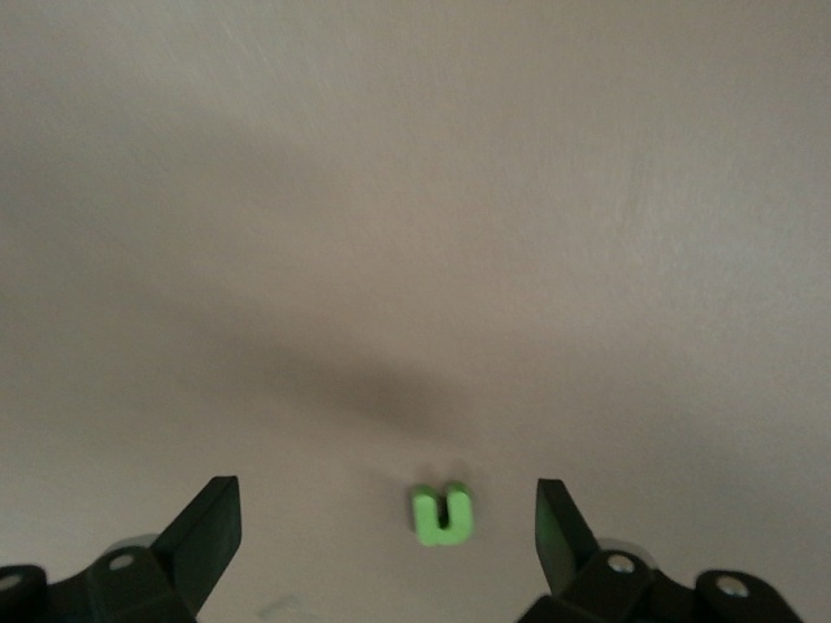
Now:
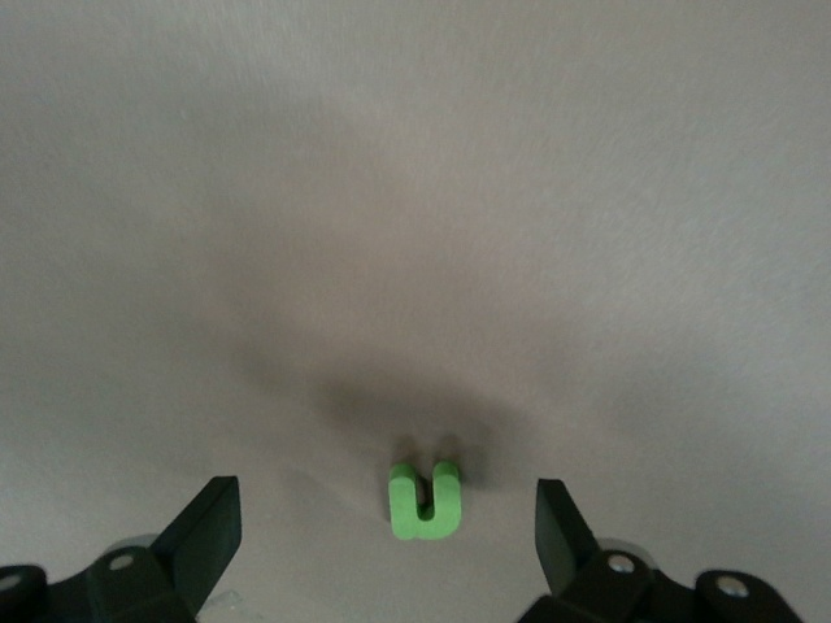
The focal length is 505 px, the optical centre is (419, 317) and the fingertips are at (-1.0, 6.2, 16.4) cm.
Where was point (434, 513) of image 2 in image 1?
[451, 522]
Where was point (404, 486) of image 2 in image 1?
[424, 501]
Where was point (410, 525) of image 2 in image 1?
[432, 533]
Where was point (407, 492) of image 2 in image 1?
[427, 506]
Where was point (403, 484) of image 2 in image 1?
[423, 500]
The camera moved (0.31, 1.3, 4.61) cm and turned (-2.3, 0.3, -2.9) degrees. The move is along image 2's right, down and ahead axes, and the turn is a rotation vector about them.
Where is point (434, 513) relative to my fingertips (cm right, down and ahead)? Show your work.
Same point in image 1: (451, 522)
Lens distortion: small, but there's too little parallax to triangulate reliably
Depth by eye: about 16.4 cm
Right of the camera = (x - centre x) * depth / focal length = (434 - 419) * 16.4 / 505 = 0.5 cm
Down from the camera = (y - centre y) * depth / focal length = (513 - 317) * 16.4 / 505 = 6.4 cm
From the fingertips = (right, down, depth) - fingertips = (0.5, 6.4, 16.4) - (-1.0, 6.2, 16.4) = (1.5, 0.2, 0.0) cm
Between the fingers? yes
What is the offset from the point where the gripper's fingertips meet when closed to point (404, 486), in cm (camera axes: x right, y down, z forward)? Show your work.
Same point in image 1: (424, 501)
Lens distortion: small
With the camera's turn undone = (424, 501) rotated by (2.3, -0.3, 2.9) degrees = (413, 478)
Parallax in x = 413 - 404 = 9 px, too small to triangulate
Depth by eye: about 16.0 cm
Right of the camera = (x - centre x) * depth / focal length = (404 - 419) * 16.0 / 505 = -0.5 cm
Down from the camera = (y - centre y) * depth / focal length = (486 - 317) * 16.0 / 505 = 5.4 cm
From the fingertips = (right, down, depth) - fingertips = (-0.5, 5.4, 16.0) - (-1.0, 6.2, 16.4) = (0.5, -0.8, -0.4) cm
Between the fingers? yes
